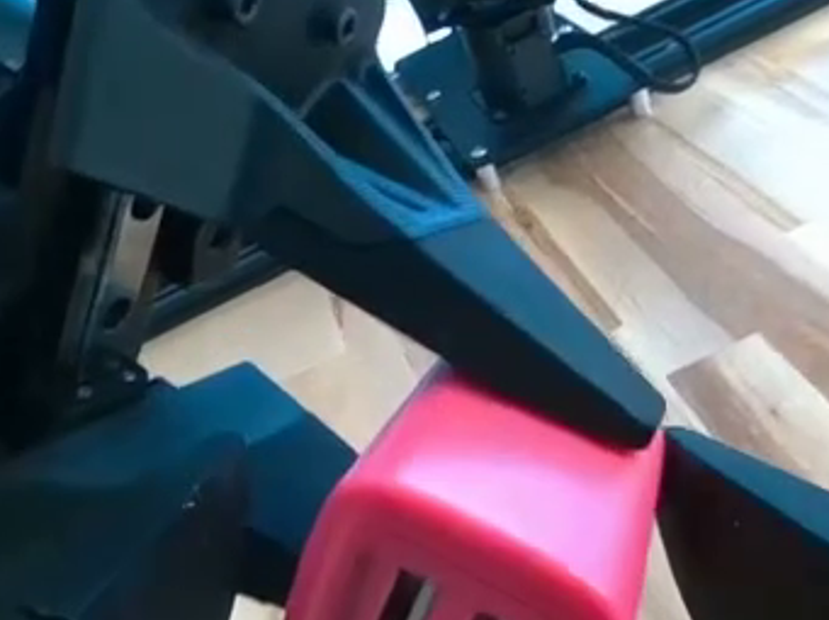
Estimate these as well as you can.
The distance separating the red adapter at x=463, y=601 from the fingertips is 3 centimetres.
